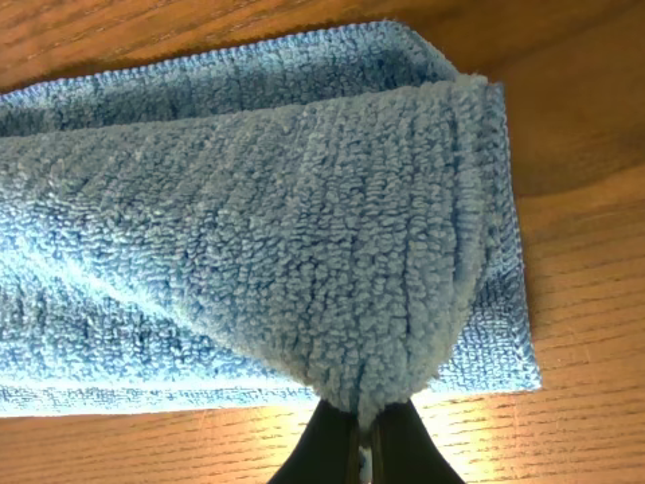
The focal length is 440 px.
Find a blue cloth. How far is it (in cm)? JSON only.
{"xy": [226, 241], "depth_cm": 10.2}
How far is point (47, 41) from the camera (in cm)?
13.8
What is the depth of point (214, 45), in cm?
12.8
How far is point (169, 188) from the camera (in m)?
0.112
